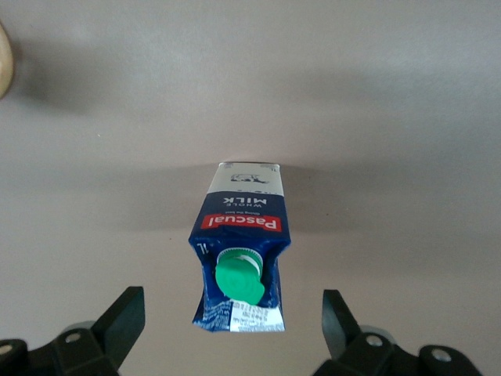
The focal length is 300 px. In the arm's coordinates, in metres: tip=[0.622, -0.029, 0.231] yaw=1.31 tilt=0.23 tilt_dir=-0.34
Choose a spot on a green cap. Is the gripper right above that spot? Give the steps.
Green cap: at (239, 268)
Where the gripper would land: (237, 277)
Gap right in the picture ≈ 0.001 m
Gap up in the picture ≈ 0.007 m
Picture right, in the arm's axes = (cos(yaw), sin(yaw)) = (cos(1.31), sin(1.31)) = (0.258, 0.966)
Picture up, in the arm's axes = (-sin(yaw), cos(yaw)) = (-0.966, 0.258)
Move = gap right × picture right + gap up × picture up = 0.001 × (0.258, 0.966) + 0.007 × (-0.966, 0.258) = (-0.007, 0.003) m
New position = tip + move = (0.622, -0.029) + (-0.007, 0.003) = (0.615, -0.026) m
Distance to move = √((-0.007)² + 0.003²) = 0.008 m
Lined up (within 0.02 m)? 0.008 < 0.02, so yes
